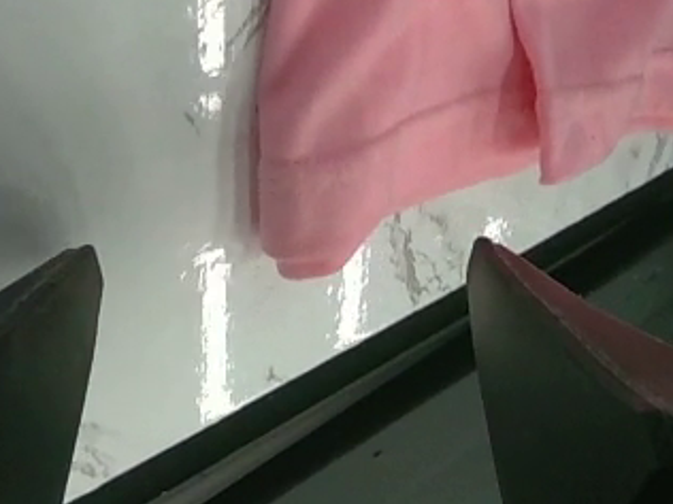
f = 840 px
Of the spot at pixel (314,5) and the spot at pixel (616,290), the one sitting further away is the spot at pixel (616,290).
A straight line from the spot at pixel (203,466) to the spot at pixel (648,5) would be 17.9 cm long.
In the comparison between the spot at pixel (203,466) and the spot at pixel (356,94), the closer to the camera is the spot at pixel (356,94).
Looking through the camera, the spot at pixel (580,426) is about 9.6 cm away.
